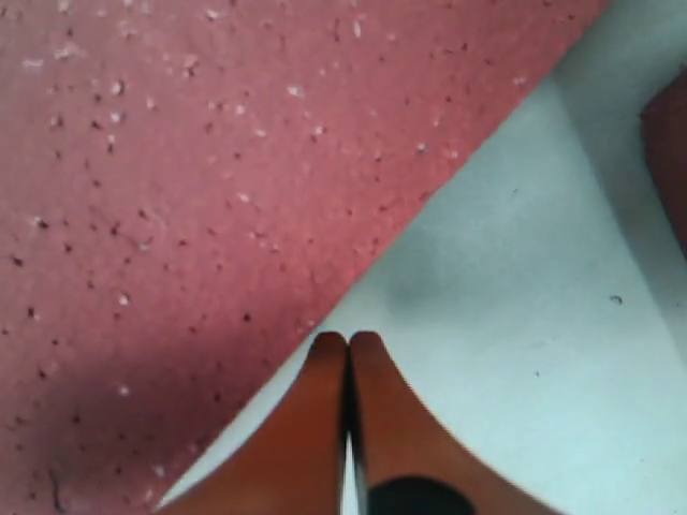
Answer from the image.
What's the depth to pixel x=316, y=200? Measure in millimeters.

96 mm

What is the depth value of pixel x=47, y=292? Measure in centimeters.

9.2 cm

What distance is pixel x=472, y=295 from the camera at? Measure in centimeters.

15.5 cm

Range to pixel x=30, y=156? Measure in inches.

3.5 in

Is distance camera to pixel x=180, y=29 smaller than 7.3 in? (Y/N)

Y

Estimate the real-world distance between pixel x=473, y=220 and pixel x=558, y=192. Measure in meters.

0.026 m

